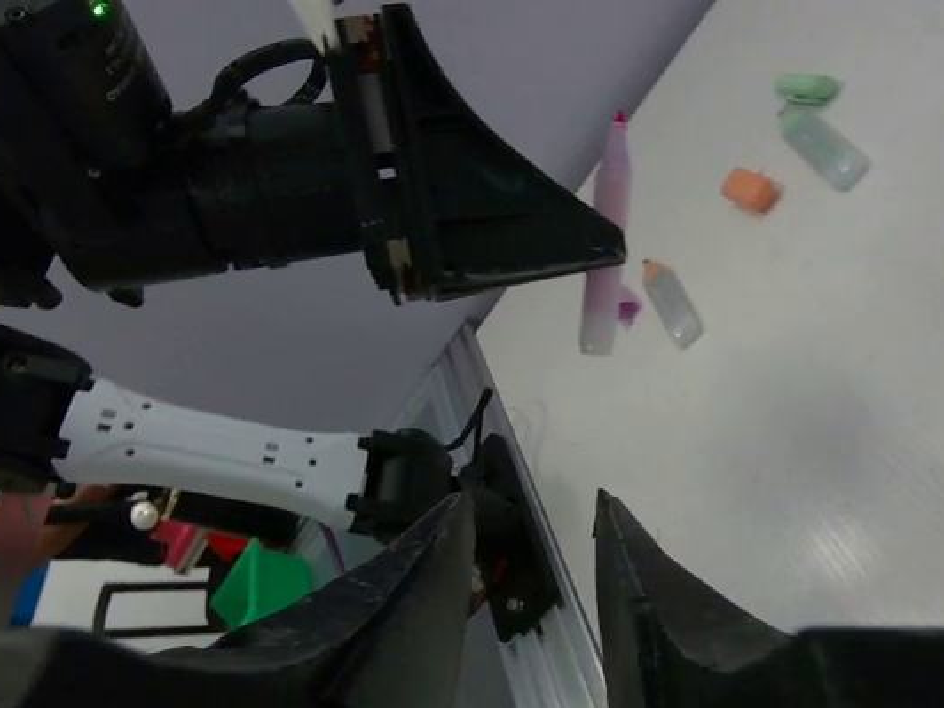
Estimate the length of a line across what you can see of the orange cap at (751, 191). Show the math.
Actual size ≈ 4.4 cm
Edges: (725, 178), (776, 203)
Size in the image = √((776 - 725)² + (203 - 178)²) = 57 px
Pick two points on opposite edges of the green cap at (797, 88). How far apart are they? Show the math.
Actual size ≈ 4.4 cm
Edges: (776, 87), (837, 92)
Size in the image = √((837 - 776)² + (92 - 87)²) = 61 px
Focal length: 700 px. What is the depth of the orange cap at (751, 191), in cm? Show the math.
Distance from the camera = focal length · actual size / size in the image = 700 · 4.4 / 57 = 54.0 cm
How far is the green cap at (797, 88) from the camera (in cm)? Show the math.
Distance from the camera = focal length · actual size / size in the image = 700 · 4.4 / 61 = 50.5 cm
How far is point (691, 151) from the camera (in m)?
0.597
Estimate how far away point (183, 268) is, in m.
0.255
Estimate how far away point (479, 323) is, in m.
0.819
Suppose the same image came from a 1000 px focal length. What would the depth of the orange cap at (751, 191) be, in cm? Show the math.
Distance from the camera = focal length · actual size / size in the image = 1000 · 4.4 / 57 = 77.2 cm
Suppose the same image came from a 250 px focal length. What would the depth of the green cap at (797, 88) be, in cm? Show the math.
Distance from the camera = focal length · actual size / size in the image = 250 · 4.4 / 61 = 18.0 cm
